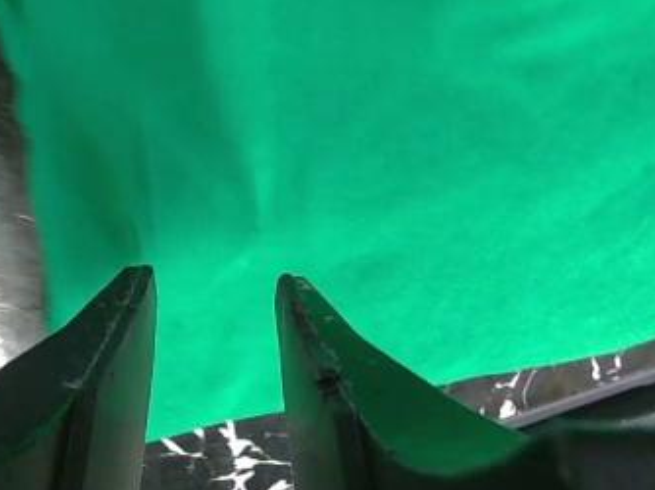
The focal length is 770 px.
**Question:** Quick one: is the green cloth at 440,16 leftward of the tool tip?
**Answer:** no

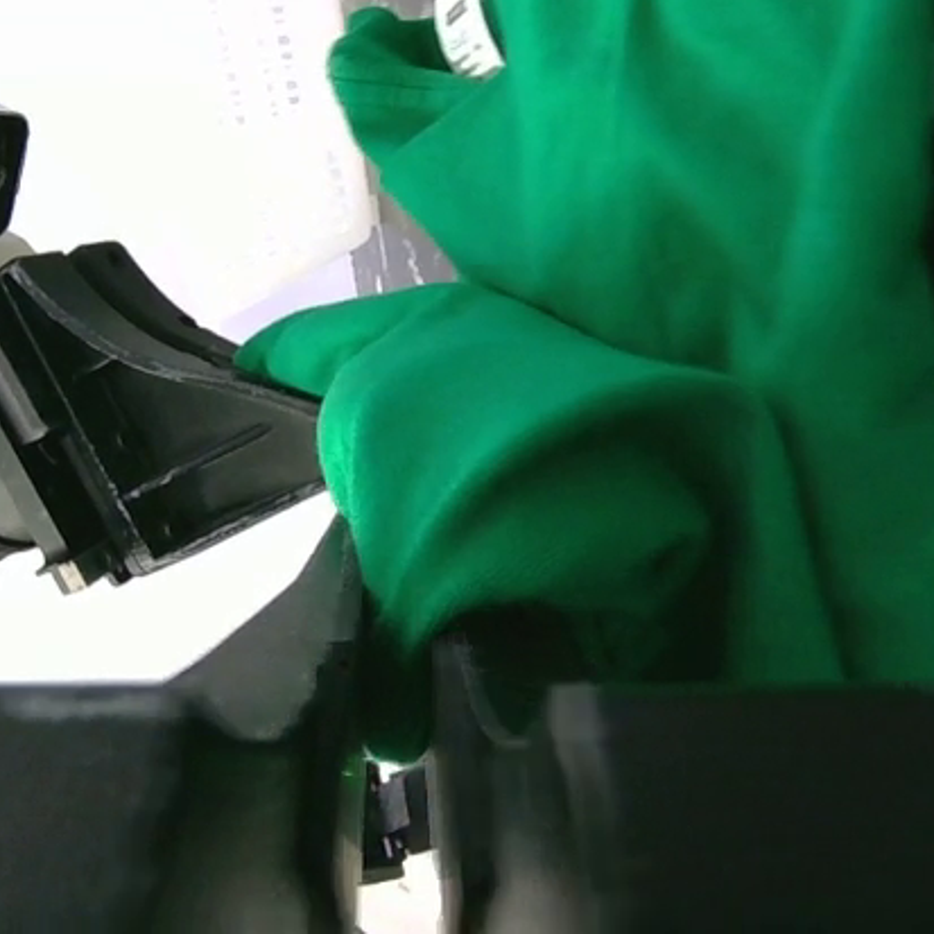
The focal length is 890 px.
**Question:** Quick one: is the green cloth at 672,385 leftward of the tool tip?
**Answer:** no

